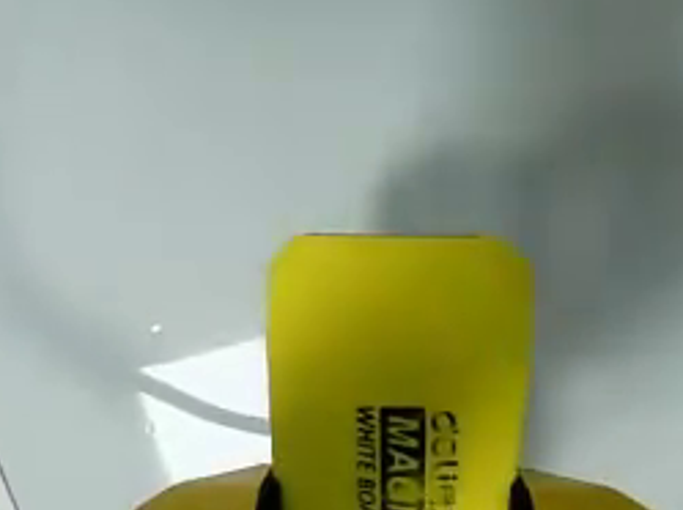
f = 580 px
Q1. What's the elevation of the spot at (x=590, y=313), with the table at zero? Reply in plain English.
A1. Its height is 0 mm.

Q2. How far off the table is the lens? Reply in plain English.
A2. The camera is at 174 mm.

